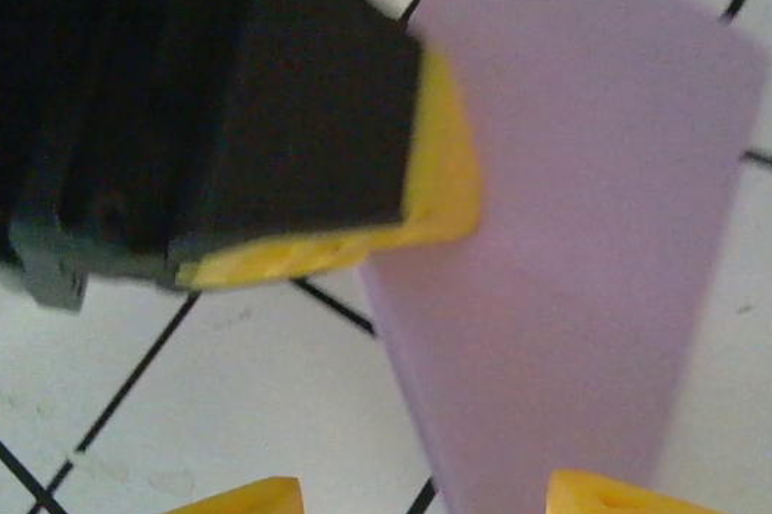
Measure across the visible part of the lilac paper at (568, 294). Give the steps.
Real span ≈ 8.2 cm
Edge pixels: (409, 250), (691, 329)
Apparent span = sqrt((691 - 409)^2 + (329 - 250)^2) = 293 px
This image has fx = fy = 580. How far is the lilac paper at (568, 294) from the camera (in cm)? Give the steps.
Distance from the camera = focal length * real span / apparent span = 580 * 8.2 / 293 = 16.2 cm
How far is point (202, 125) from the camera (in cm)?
8.8
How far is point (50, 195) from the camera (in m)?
0.078
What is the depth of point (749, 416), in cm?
14.2
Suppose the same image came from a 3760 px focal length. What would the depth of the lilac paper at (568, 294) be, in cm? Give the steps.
Distance from the camera = focal length * real span / apparent span = 3760 * 8.2 / 293 = 105.2 cm
